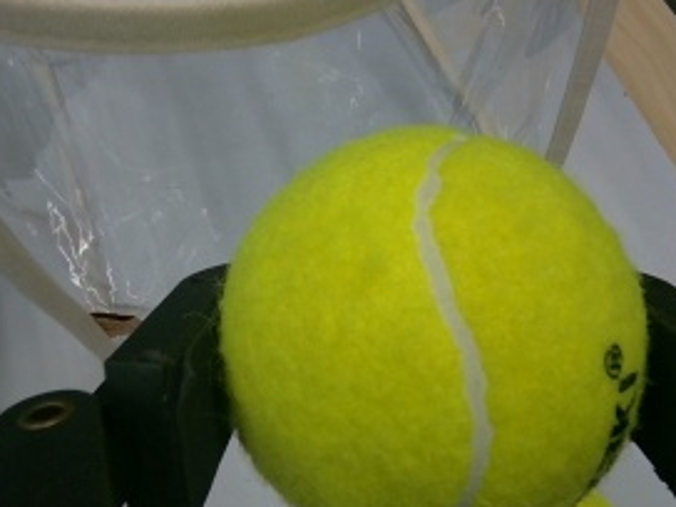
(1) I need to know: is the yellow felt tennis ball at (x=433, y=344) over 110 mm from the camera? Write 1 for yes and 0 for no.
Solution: 0
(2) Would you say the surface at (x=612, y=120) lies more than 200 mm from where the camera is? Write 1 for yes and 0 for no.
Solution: 1
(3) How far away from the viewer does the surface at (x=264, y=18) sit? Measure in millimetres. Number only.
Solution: 93
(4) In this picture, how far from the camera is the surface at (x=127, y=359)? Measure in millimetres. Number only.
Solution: 68
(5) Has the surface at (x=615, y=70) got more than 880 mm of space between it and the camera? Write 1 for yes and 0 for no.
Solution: 0
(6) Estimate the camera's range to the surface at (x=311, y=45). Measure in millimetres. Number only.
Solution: 364
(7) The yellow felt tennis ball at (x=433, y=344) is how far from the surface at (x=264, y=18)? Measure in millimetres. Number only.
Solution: 64
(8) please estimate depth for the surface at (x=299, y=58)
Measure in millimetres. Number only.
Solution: 360
